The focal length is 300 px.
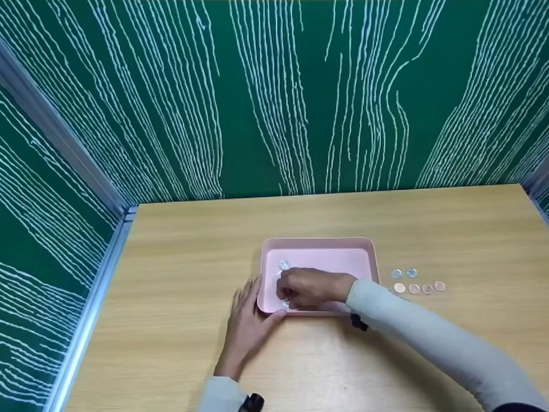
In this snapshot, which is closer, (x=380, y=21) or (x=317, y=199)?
(x=380, y=21)

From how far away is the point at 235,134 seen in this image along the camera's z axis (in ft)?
2.36

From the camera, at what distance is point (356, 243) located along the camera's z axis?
0.74 meters

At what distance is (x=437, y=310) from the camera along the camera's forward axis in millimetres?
648

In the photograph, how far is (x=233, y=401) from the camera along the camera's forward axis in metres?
0.53

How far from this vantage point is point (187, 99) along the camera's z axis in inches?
25.60

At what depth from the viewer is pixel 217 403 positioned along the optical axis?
52.6 centimetres

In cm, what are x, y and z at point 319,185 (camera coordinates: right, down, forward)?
(13.0, -5.9, 86.5)

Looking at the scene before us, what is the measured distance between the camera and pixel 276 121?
0.69 metres

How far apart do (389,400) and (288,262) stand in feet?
1.12

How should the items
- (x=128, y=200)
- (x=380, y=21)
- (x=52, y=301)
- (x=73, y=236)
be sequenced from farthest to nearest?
(x=128, y=200) > (x=73, y=236) > (x=52, y=301) > (x=380, y=21)

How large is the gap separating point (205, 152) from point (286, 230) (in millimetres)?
286

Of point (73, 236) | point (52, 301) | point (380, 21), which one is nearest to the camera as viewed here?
point (380, 21)

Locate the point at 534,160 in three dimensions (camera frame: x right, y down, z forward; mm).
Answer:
(687, -121, 772)

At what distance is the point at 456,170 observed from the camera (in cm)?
80.9

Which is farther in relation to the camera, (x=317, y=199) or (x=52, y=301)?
(x=317, y=199)

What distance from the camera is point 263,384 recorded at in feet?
1.91

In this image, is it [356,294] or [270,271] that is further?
[270,271]

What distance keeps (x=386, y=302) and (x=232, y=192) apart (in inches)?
21.23

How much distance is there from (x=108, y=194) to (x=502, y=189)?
1.11 m

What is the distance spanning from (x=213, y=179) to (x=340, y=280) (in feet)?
1.51

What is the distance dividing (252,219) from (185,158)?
238 millimetres

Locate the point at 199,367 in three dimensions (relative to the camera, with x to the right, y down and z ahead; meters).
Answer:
(-0.152, 0.328, 0.620)
